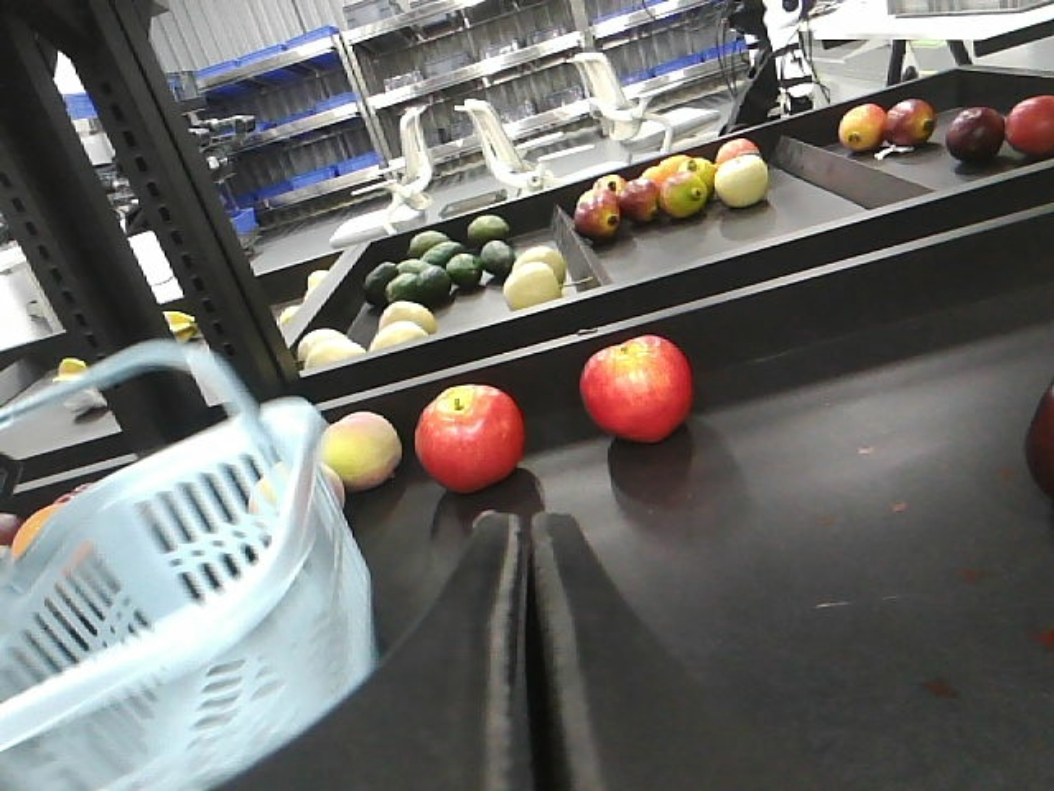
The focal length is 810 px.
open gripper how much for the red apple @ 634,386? 0.094 meters.
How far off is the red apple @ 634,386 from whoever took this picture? 0.684 meters.
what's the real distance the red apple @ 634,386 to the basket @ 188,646 0.424 meters.
